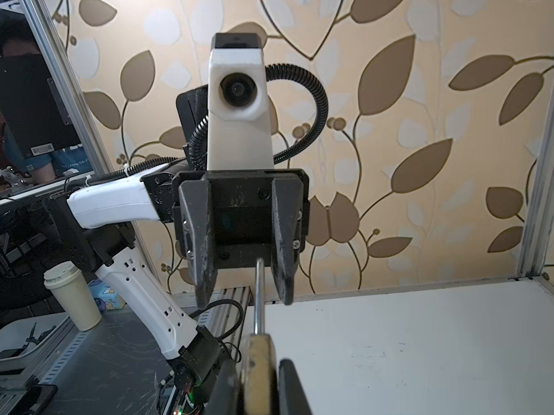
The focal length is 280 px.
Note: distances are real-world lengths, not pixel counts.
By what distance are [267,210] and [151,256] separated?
737 millimetres

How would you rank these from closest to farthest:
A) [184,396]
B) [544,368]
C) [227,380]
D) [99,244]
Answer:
[227,380] < [99,244] < [184,396] < [544,368]

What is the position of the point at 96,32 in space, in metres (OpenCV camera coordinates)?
(-0.399, -0.360, 0.603)

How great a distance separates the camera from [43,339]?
1.055 meters

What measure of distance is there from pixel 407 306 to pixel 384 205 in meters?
0.234

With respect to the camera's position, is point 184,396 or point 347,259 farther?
point 347,259

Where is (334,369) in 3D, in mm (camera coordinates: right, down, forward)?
(116, 311, 573)

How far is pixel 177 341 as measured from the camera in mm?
470

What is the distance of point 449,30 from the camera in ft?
1.891

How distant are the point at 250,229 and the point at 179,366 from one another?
396 mm

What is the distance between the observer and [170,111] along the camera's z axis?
2.163ft

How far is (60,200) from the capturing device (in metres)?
0.378

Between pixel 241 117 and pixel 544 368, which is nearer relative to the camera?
pixel 241 117

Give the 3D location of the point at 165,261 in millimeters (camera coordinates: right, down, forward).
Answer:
(-342, 156, 830)

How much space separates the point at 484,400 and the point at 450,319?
0.170 m

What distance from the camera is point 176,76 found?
629 mm

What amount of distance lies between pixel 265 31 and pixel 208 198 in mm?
532

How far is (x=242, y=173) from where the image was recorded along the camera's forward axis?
19.9 centimetres

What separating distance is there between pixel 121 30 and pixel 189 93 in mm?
493

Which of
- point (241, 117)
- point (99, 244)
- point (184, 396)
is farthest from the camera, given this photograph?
point (184, 396)

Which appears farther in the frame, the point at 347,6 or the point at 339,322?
the point at 339,322

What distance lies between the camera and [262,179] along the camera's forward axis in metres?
0.194

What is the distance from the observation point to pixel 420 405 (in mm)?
490
